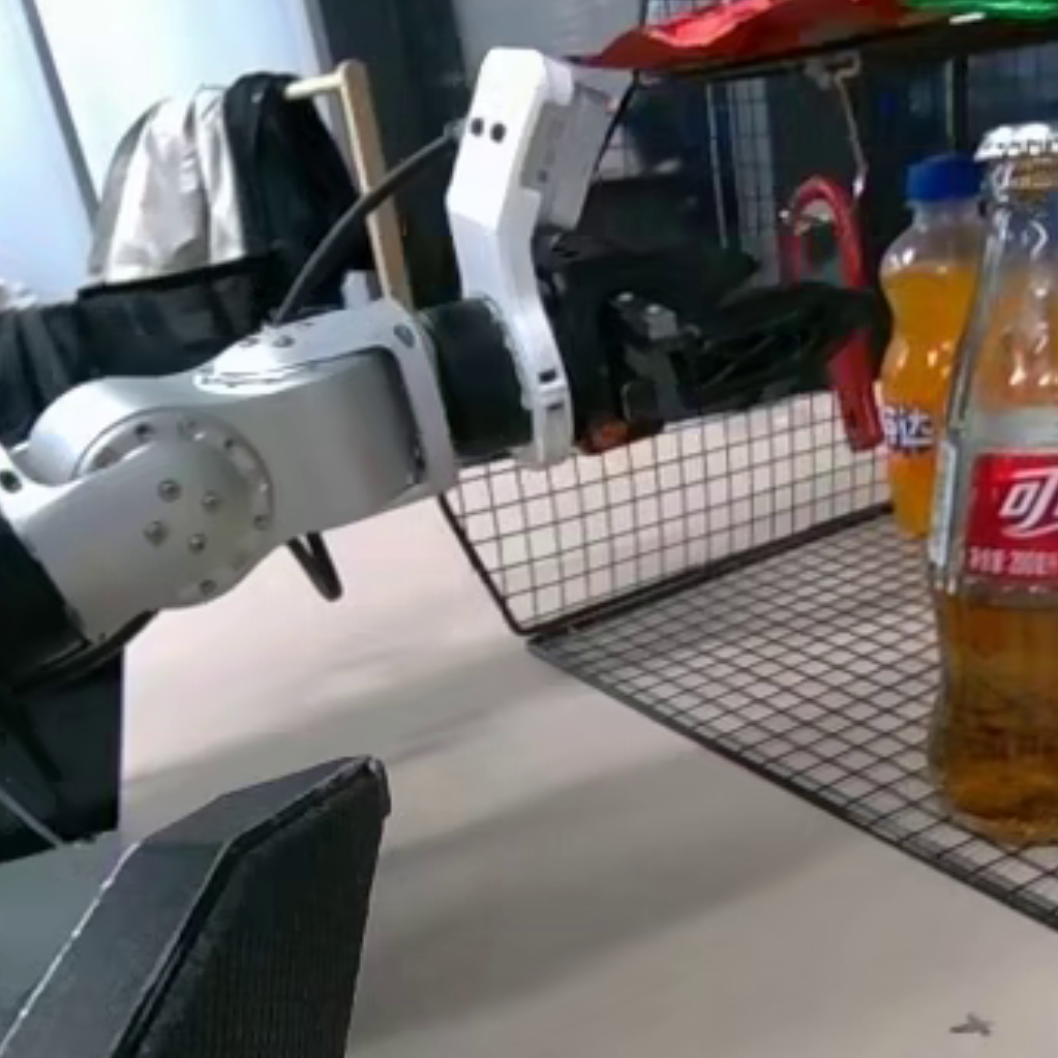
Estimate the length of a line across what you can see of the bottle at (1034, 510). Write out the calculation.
True size ~ 17.9 cm
Opposite edges: (1034, 125), (1034, 839)
Apparent size = 839 - 125 = 714 px
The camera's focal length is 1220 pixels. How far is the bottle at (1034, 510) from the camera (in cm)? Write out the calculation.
Distance from the camera = focal length * true size / apparent size = 1220 * 17.9 / 714 = 30.6 cm
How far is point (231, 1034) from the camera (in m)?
0.070
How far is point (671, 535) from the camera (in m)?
0.575
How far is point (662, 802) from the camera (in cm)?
38.4
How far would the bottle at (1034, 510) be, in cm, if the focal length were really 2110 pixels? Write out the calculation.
Distance from the camera = focal length * true size / apparent size = 2110 * 17.9 / 714 = 52.9 cm
